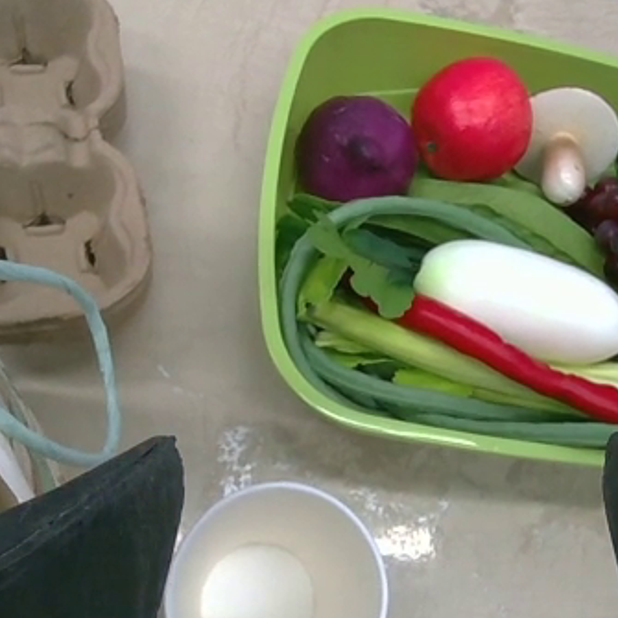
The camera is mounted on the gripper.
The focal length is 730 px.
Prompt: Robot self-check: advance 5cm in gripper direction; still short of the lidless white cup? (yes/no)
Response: yes

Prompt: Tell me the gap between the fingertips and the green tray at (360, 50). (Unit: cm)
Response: 38.3cm

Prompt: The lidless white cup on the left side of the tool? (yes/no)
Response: yes

